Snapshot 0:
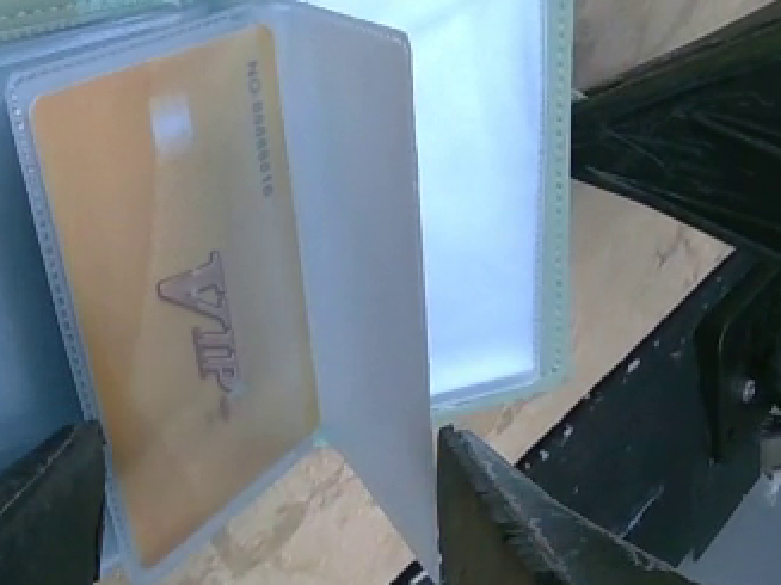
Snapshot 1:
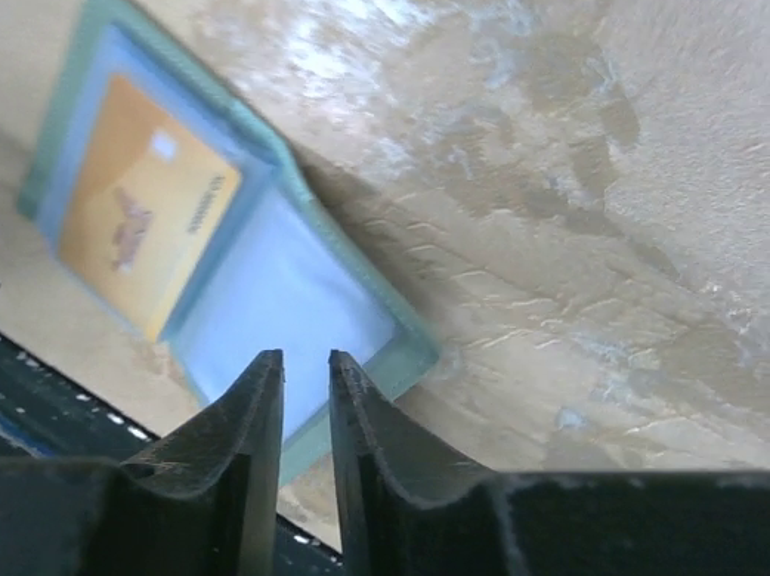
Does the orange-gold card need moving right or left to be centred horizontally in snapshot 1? right
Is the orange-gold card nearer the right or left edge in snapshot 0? left
